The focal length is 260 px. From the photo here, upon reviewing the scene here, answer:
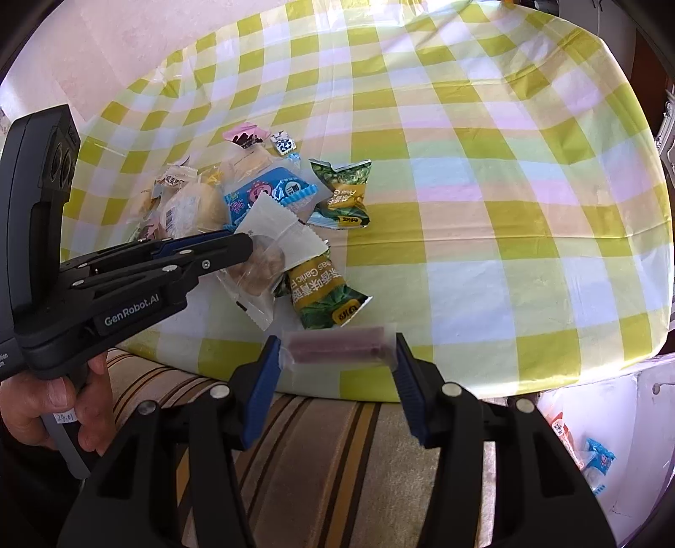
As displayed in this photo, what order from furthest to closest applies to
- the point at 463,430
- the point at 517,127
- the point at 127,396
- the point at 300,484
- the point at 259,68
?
1. the point at 259,68
2. the point at 517,127
3. the point at 127,396
4. the point at 300,484
5. the point at 463,430

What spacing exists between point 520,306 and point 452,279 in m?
0.05

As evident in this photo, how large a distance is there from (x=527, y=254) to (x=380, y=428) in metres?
0.16

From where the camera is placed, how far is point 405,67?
0.957 feet

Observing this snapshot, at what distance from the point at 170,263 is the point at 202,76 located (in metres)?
0.56

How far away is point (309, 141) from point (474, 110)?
20.2cm

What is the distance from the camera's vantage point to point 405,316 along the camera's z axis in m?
0.16

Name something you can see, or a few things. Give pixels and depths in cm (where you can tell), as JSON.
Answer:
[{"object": "green pea packet", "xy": [329, 295], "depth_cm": 15.5}, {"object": "clear sleeve", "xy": [338, 344]}, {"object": "white container", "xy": [591, 443]}]

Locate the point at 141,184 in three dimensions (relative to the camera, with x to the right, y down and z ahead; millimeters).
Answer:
(-346, -165, 343)

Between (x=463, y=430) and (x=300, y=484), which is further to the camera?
(x=300, y=484)

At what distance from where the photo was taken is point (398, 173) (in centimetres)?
21.2

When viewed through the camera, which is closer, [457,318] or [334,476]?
[334,476]

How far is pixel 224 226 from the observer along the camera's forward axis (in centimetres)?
18.5

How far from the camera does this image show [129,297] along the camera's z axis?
0.222 feet

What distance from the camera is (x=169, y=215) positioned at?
200 millimetres

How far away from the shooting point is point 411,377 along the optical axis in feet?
0.28

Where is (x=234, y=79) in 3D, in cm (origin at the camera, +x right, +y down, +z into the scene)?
(-20.4, -39.8, 37.9)

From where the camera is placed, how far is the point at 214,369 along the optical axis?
0.563 ft
